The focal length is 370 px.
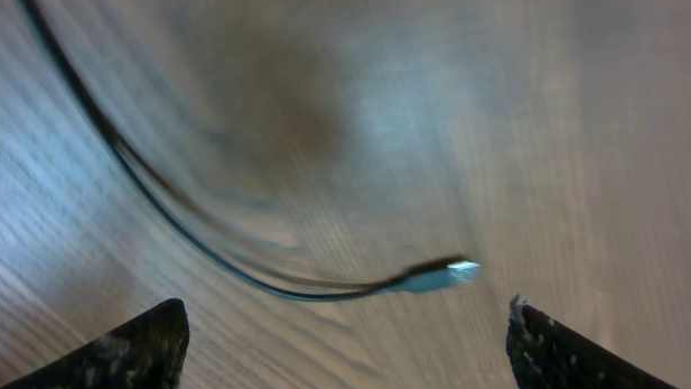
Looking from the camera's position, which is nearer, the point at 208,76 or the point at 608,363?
the point at 608,363

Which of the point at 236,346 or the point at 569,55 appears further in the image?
the point at 236,346

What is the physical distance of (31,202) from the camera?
0.176 metres

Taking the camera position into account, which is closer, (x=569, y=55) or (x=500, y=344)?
(x=569, y=55)

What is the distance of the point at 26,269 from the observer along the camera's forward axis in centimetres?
18.7

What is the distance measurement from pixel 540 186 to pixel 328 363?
0.182 metres

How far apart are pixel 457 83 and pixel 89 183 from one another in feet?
0.627

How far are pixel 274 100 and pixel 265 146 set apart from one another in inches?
0.93

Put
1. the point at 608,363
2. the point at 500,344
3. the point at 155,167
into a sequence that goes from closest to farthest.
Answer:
the point at 608,363, the point at 155,167, the point at 500,344

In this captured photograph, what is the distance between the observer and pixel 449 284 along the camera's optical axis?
9.49 inches

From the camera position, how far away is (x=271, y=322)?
0.228 metres

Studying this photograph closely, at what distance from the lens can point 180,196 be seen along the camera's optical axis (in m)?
0.187

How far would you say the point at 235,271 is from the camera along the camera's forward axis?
0.209 metres

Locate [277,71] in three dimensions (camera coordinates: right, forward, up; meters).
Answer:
(-0.032, 0.172, 0.058)

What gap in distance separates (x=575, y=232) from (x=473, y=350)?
0.369 feet

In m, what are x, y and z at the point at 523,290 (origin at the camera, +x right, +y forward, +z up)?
(0.127, 0.256, -0.069)

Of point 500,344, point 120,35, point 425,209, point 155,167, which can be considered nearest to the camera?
point 120,35

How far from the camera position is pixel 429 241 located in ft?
0.738

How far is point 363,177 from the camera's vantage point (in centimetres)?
20.1

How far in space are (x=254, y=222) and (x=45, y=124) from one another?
4.08 inches

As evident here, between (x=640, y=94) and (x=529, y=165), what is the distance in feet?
0.256

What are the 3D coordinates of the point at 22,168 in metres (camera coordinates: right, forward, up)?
(-0.149, 0.169, 0.012)

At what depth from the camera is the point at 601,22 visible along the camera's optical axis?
19.1 centimetres
